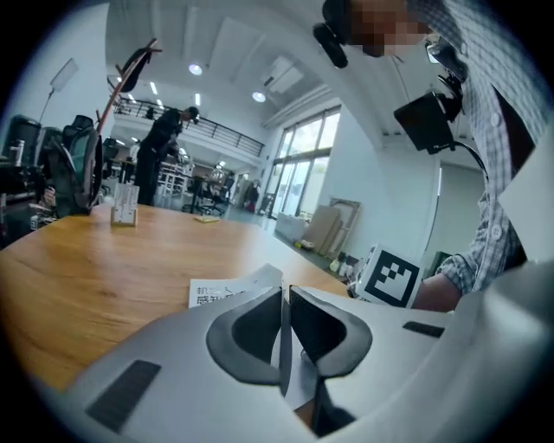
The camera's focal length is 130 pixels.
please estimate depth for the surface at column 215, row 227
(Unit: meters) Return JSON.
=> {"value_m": 0.642}
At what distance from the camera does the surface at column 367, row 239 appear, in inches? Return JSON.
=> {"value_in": 84.1}
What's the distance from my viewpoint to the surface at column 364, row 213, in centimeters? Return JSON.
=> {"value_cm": 224.9}
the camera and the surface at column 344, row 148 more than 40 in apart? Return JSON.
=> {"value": true}
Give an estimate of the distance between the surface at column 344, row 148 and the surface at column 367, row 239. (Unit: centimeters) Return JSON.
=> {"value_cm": 218.2}
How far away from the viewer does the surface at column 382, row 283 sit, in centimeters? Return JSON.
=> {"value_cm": 11.1}
